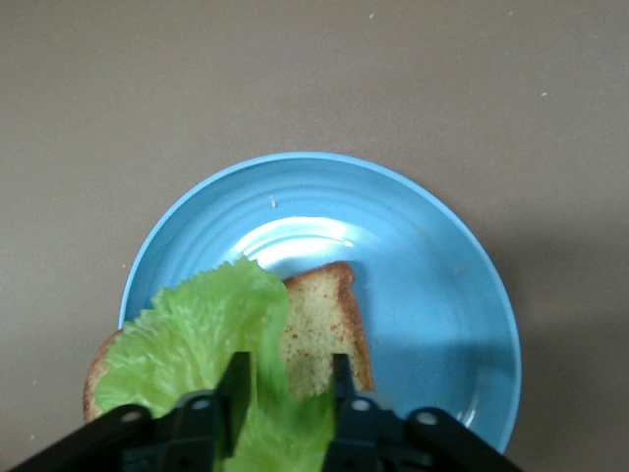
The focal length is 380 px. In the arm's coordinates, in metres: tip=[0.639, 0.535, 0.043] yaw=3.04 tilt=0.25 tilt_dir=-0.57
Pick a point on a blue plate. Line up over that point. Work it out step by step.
Blue plate: at (298, 211)
Spot straight below the gripper: (297, 369)
Offset right in the picture ≈ -0.005 m
Offset up in the picture ≈ 0.073 m
Picture right, in the arm's axes = (cos(yaw), sin(yaw)) = (cos(3.04), sin(3.04)) = (-0.995, 0.101)
Picture up, in the arm's axes = (-sin(yaw), cos(yaw)) = (-0.101, -0.995)
Move = offset right × picture right + offset up × picture up = -0.005 × (-0.995, 0.101) + 0.073 × (-0.101, -0.995) = (-0.002, -0.073) m
Target = tip + move = (0.639, 0.535) + (-0.002, -0.073) = (0.637, 0.462) m
Length of the move = √((-0.002)² + (-0.073)²) = 0.073 m
Lined up before moving (within 0.02 m)? 0.073 ≥ 0.02, so no
